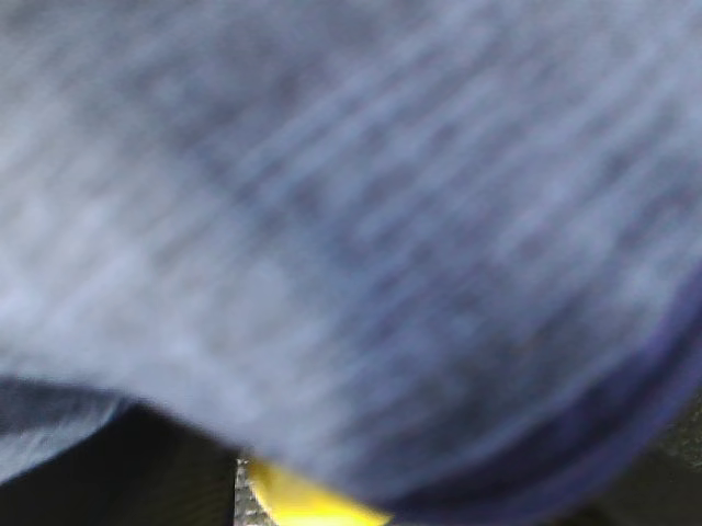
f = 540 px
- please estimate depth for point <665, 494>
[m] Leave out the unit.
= 0.060
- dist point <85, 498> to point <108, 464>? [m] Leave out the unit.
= 0.008
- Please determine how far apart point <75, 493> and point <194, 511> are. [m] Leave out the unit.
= 0.019
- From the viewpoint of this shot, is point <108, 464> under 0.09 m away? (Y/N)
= Y
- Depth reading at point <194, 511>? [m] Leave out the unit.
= 0.076
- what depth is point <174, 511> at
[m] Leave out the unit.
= 0.068
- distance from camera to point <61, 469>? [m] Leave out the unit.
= 0.068
